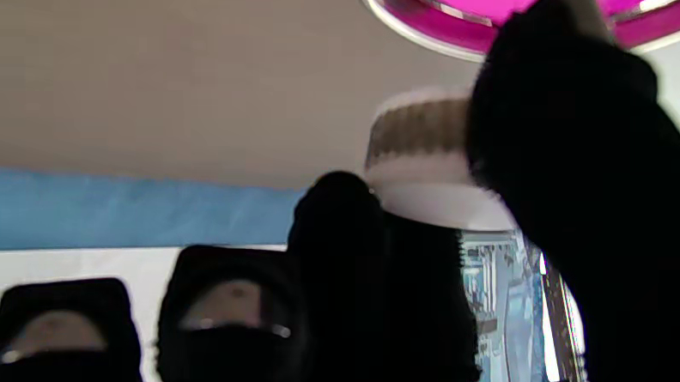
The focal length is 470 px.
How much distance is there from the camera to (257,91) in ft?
0.996

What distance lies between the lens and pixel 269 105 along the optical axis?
0.326m

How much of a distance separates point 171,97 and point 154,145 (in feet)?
0.321

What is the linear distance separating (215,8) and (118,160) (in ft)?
0.765

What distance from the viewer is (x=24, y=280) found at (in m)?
0.412

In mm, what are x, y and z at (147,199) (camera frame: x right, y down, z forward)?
(-223, 9, 521)

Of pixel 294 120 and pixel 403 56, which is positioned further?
pixel 294 120

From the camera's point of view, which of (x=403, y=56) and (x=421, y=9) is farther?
(x=403, y=56)

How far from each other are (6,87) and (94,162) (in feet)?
0.496

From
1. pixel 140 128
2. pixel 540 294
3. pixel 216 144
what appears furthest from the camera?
pixel 540 294

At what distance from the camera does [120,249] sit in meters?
0.490

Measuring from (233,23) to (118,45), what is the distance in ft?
0.190

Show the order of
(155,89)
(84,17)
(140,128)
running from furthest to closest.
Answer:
1. (140,128)
2. (155,89)
3. (84,17)

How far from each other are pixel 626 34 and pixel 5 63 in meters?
0.326

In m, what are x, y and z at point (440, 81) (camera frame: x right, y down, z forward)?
(0.066, -0.073, 0.337)

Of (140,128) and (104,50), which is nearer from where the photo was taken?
(104,50)

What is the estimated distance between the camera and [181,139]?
36.8cm

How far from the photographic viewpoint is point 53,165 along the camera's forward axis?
37.5 cm

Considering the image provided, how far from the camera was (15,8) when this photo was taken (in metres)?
0.184

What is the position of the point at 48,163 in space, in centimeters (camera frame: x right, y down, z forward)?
(-24.7, -2.4, 37.3)

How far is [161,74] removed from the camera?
0.260 metres

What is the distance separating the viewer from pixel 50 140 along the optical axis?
0.325m

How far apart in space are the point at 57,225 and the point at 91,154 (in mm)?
132
